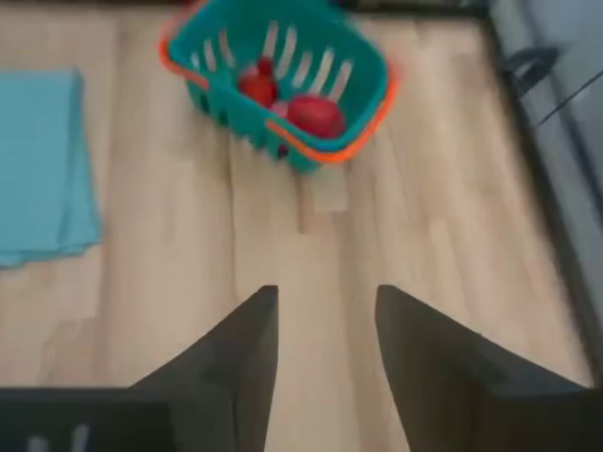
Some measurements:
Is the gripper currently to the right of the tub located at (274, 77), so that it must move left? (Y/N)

Y

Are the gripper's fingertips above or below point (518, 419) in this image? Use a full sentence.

In the image, the gripper's fingertips are above point (518, 419).

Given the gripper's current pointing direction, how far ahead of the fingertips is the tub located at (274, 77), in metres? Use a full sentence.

The approach depth from the fingertips to the tub located at (274, 77) is about 0.442 metres.

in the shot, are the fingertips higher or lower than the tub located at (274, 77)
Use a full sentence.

The fingertips are lower in the shot.

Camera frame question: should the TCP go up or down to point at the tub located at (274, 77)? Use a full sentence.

For the jaws to point directly at the tub located at (274, 77), the camera frame direction is up.

